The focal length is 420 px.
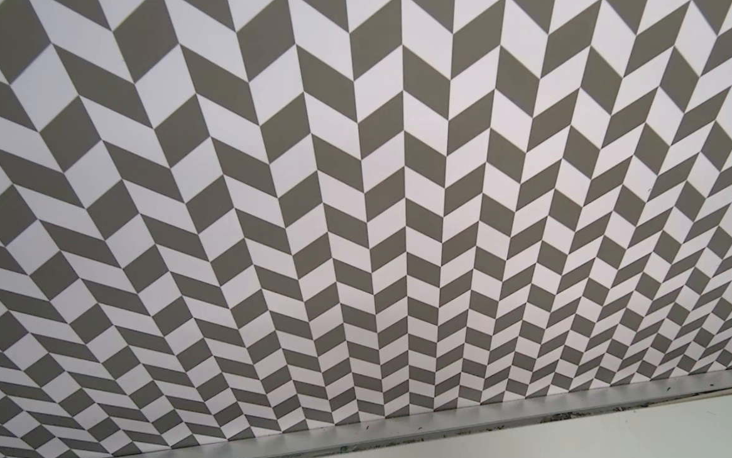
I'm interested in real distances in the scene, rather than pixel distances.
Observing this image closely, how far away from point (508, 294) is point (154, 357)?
0.281 m

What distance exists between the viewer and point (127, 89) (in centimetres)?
23.9

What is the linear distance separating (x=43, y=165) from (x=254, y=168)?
10.2cm

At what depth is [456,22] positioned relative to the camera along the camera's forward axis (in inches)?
8.81

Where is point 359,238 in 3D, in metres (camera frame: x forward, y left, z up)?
(0.293, 0.001, -0.009)

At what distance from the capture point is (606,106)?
0.248m

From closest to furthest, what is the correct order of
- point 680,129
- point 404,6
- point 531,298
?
point 404,6
point 680,129
point 531,298

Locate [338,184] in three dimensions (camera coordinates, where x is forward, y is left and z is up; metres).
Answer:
(0.271, 0.014, 0.023)

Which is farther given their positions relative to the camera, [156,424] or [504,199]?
[156,424]

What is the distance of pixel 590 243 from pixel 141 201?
0.300 meters

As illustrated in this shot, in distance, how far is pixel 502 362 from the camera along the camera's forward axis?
1.237ft

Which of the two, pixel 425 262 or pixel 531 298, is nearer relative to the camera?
pixel 425 262

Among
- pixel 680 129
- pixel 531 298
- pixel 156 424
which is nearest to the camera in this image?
pixel 680 129

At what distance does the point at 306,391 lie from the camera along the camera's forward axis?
0.382 metres

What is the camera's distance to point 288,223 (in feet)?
0.934

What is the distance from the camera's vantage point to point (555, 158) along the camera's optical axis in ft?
0.871

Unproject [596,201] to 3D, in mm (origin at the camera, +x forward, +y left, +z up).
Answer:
(285, -166, 19)

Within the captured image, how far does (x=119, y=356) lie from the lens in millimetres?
343

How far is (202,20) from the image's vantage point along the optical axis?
22.3 centimetres

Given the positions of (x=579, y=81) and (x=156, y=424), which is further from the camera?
(x=156, y=424)

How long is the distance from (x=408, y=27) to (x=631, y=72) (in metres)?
0.131

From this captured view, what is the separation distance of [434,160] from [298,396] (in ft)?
0.794

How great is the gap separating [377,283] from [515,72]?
0.161 m
